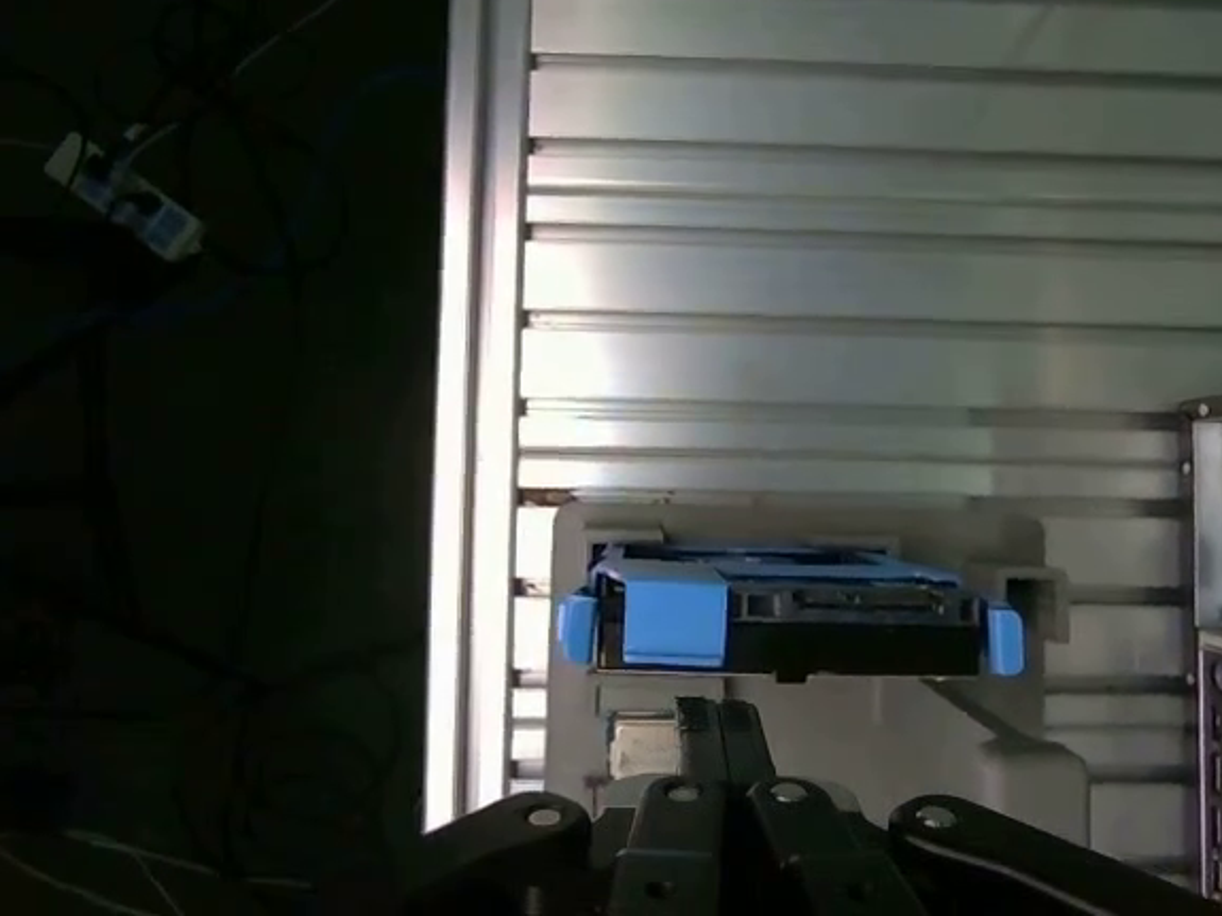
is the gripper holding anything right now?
it doesn't look like it, its fingers are closed together with nothing visible between them.
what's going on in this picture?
a closed black gripper is over a ribbed metal surface, near a black device with bright blue parts sitting in a grey holder, with a dark area full of cables off to the left.
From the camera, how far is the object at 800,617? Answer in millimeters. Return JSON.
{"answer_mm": 218}
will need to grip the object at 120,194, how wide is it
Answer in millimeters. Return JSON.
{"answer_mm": 72}
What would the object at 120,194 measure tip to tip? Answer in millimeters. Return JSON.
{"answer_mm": 243}
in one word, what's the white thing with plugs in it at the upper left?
powerstrip
